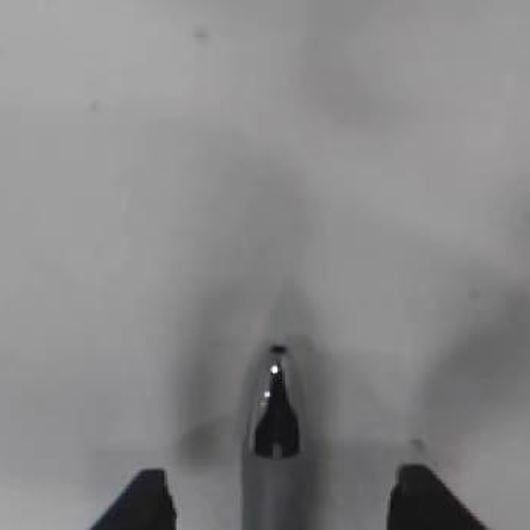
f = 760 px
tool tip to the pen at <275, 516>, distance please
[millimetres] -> 4mm
